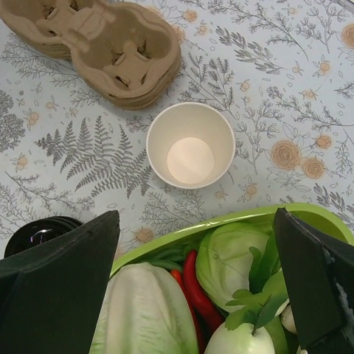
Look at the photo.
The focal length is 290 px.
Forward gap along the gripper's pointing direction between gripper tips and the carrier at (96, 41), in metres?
Close to 0.246 m.
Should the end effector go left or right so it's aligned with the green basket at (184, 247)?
From what I can see, left.
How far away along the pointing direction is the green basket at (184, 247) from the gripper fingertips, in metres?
Estimated 0.066 m.
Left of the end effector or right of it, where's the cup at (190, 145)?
Confirmed: left.
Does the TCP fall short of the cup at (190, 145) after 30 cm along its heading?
No
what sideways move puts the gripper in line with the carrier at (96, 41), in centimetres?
Probably 11.6 cm to the left.
